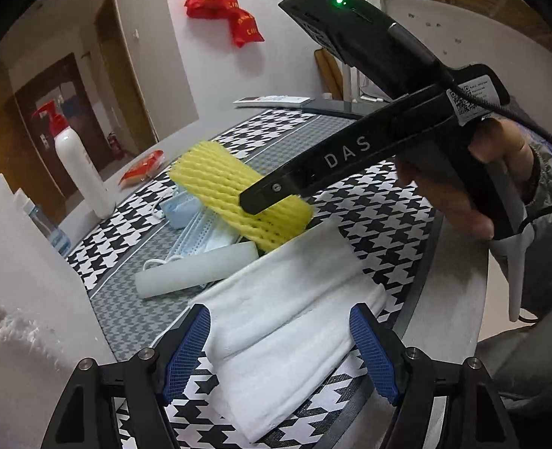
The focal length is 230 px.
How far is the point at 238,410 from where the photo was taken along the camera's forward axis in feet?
0.31

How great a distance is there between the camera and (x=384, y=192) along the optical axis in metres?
0.21

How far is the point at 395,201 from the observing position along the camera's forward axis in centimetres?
20.4

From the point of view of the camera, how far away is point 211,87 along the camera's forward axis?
1.21m

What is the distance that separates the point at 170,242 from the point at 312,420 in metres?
0.19

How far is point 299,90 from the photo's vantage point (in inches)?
71.45

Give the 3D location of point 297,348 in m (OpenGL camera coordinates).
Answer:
(0.012, -0.069, -0.116)

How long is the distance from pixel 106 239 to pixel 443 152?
337 mm

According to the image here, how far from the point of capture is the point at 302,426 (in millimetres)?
89

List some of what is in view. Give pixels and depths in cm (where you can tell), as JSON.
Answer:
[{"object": "red packet", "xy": [142, 169], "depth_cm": 31.2}, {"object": "houndstooth-covered bench", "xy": [387, 216], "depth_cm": 19.1}, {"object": "white pump bottle", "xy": [80, 164]}, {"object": "yellow foam net", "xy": [218, 177]}, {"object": "folded white cloth", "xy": [289, 314], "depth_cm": 12.8}, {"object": "white foam tube", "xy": [199, 269], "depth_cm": 16.1}]

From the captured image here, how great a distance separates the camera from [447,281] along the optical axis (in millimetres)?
135

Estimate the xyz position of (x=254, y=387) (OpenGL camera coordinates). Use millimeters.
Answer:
(-12, -88, -103)

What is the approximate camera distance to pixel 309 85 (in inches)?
74.62

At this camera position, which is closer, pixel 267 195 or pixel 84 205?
pixel 267 195

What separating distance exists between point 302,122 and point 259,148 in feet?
0.38

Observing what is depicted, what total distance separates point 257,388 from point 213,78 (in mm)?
1518

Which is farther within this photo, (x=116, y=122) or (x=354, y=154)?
(x=116, y=122)
